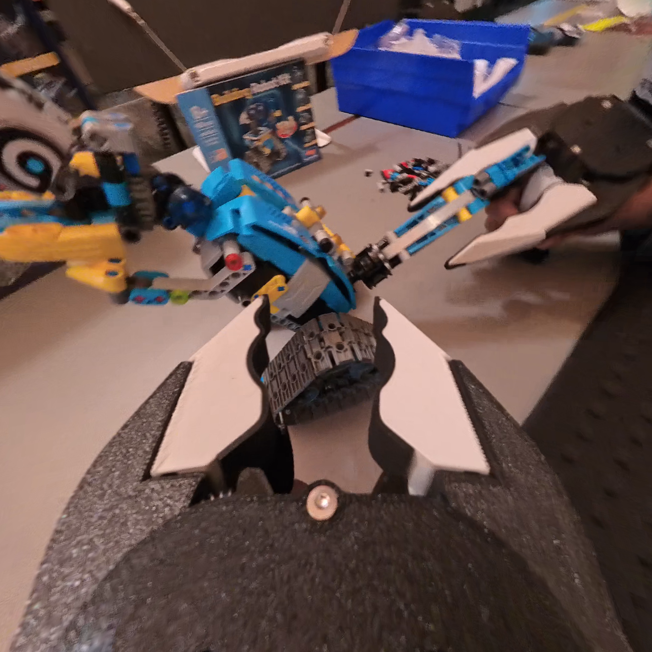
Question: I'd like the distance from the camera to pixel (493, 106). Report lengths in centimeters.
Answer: 53.0 centimeters.

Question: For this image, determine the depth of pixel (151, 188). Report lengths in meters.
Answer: 0.117 meters.

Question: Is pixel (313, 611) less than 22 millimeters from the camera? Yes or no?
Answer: No.

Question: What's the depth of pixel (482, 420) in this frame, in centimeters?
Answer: 7.2 centimeters.

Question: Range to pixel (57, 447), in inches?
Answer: 8.9 inches.

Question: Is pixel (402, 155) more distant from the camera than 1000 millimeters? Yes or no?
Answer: No.

